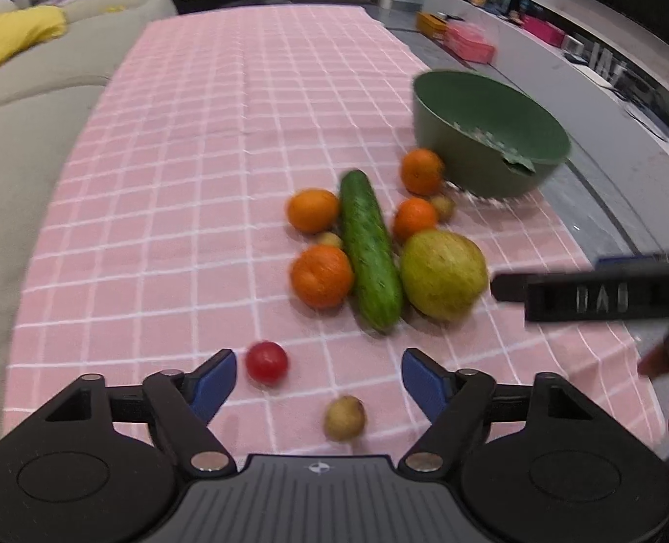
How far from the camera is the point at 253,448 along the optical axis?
20.7 cm

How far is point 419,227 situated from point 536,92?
182.8 centimetres

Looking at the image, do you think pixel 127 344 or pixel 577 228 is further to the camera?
pixel 577 228

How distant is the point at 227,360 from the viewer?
0.125m

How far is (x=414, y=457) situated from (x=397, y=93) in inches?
21.38

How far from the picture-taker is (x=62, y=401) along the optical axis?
0.069 metres

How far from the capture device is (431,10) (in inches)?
85.88

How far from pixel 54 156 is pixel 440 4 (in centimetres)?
272.5

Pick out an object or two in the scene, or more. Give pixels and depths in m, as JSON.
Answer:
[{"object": "red cherry tomato", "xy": [266, 362], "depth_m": 0.222}, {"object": "small brown fruit", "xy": [344, 417], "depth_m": 0.203}]

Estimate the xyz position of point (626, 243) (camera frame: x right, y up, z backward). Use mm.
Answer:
(1039, 97, -989)

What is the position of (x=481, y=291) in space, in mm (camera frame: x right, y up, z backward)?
(103, -14, -241)

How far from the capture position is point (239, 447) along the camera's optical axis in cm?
20.7

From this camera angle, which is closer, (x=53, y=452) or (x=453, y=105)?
(x=53, y=452)

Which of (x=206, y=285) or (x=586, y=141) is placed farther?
(x=586, y=141)

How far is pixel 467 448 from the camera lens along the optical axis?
6.8cm

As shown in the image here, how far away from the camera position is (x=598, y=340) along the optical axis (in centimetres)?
27.7

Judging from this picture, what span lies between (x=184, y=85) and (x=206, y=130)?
15.7 cm

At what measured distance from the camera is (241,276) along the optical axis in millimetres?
284
